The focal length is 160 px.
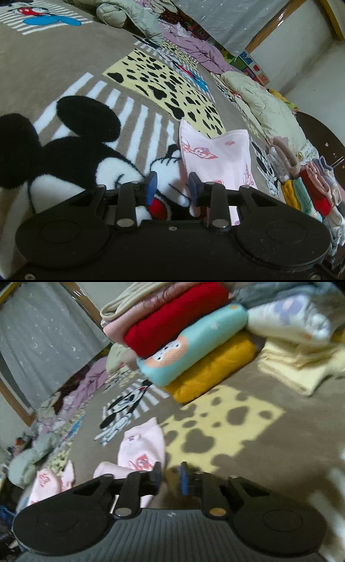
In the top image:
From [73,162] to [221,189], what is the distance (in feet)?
0.364

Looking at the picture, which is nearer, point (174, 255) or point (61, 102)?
point (174, 255)

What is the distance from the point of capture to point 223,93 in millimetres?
853

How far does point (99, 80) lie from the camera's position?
19.9 cm

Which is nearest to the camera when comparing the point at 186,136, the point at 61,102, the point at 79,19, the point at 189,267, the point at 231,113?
the point at 189,267

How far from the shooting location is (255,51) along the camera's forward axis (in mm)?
1380

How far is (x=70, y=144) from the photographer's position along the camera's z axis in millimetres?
116

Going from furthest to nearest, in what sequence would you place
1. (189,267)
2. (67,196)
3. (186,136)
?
1. (186,136)
2. (67,196)
3. (189,267)

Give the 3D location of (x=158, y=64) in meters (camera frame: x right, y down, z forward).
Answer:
(-0.042, -0.208, 0.418)

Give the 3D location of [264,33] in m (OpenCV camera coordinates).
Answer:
(0.968, -1.115, 1.230)

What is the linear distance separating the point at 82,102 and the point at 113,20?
451mm

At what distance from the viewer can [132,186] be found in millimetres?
97

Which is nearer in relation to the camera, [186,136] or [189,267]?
[189,267]

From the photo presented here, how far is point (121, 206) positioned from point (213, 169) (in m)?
0.131

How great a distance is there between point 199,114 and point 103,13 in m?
0.448

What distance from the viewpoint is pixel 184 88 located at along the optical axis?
0.411 m

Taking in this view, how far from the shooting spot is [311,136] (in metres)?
1.055

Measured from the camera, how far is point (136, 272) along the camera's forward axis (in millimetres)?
35

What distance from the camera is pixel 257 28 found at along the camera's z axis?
3.818 feet

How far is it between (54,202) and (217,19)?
1.656 metres

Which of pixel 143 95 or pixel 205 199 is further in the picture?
pixel 143 95

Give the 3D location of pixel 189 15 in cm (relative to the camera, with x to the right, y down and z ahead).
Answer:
(15.1, -112.2, 114.8)

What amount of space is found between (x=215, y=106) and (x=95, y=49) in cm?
39.4
